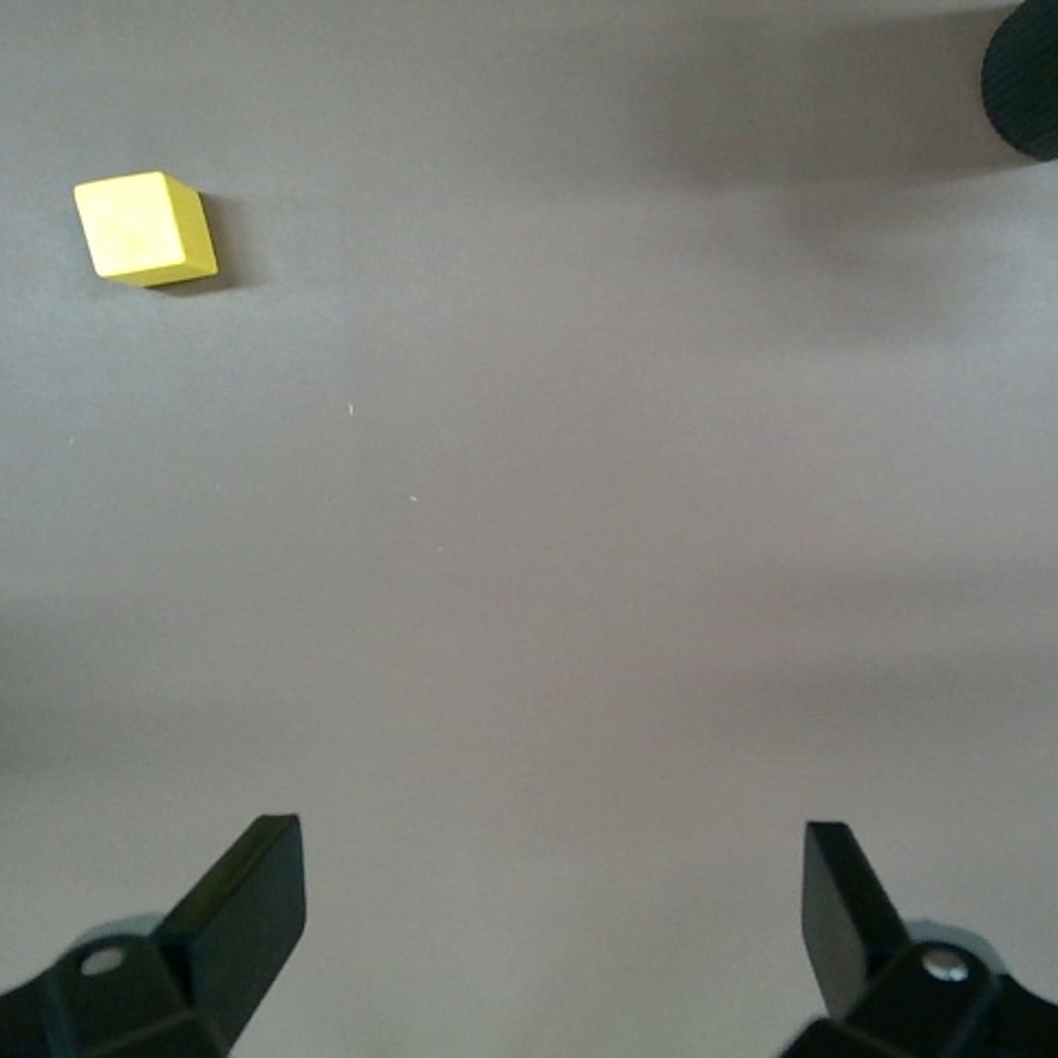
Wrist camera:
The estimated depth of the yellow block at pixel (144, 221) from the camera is 18.0 inches.
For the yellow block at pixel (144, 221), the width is 2.4 inches.
